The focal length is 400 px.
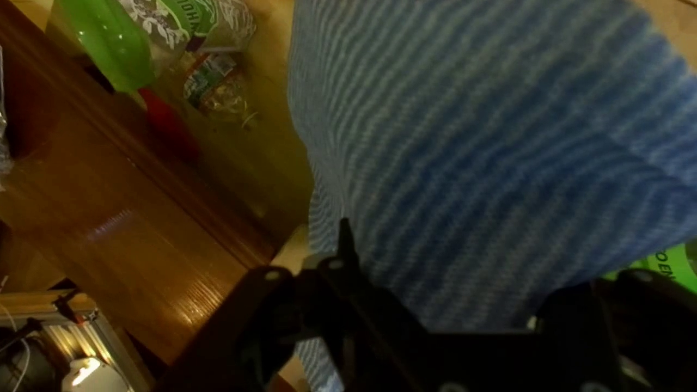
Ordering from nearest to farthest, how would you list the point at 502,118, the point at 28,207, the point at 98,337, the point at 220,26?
the point at 502,118, the point at 220,26, the point at 28,207, the point at 98,337

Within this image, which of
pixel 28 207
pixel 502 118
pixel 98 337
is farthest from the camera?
pixel 98 337

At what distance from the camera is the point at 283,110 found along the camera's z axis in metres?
0.501

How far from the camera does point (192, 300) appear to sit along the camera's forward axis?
466 millimetres

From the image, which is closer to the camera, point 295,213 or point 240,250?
point 240,250

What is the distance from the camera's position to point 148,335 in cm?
52.8

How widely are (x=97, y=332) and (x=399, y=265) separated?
4.173 ft

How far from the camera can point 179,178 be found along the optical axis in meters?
0.423

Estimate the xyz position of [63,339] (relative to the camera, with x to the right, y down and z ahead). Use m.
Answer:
(-0.846, 0.418, 1.176)

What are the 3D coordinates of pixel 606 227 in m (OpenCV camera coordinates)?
(0.066, 0.008, 0.103)

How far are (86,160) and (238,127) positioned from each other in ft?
0.584

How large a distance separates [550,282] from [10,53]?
20.21 inches

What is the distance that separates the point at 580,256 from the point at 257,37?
1.472ft

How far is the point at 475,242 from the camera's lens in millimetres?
114

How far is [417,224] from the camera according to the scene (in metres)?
0.117

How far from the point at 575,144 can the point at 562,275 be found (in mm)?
35

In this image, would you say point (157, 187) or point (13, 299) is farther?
point (13, 299)

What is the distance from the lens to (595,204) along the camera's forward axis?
0.104 m

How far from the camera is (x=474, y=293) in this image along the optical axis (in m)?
0.115

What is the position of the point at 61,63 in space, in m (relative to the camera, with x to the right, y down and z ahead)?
(-0.294, -0.136, 0.407)

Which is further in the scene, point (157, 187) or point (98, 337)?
point (98, 337)

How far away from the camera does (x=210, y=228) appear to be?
0.423 meters

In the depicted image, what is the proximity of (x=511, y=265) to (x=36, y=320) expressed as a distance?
147.9cm
